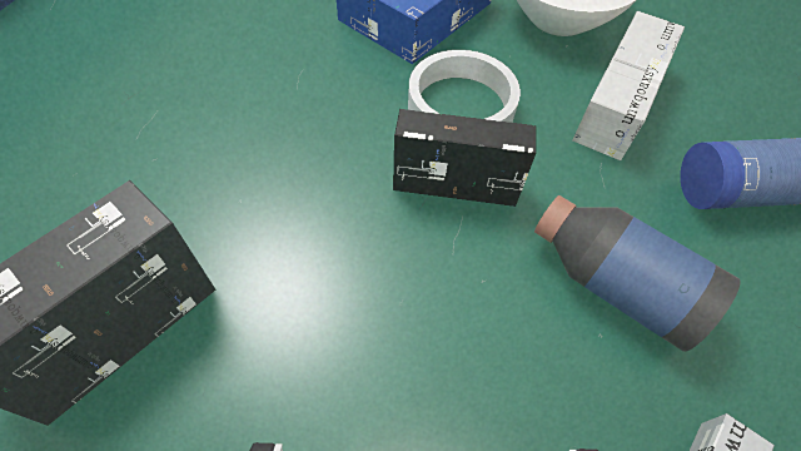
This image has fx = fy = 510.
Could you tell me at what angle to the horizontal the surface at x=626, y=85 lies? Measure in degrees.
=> 0°
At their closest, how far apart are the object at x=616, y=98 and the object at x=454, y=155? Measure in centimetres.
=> 6.7 cm
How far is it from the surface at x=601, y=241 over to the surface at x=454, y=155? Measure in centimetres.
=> 10.8 cm
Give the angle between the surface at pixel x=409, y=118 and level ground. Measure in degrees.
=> 0°
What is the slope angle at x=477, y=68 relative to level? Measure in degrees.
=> 90°
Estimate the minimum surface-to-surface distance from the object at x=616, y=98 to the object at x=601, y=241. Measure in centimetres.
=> 7.9 cm
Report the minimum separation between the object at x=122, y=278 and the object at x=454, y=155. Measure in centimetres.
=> 14.5 cm
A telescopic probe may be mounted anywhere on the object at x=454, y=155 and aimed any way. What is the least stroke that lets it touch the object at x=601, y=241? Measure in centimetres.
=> 2.5 cm
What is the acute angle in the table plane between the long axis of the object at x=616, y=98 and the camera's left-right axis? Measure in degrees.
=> 60°
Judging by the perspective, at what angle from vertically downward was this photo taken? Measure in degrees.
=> 32°
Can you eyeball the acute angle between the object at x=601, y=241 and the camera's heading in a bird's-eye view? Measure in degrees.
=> 53°
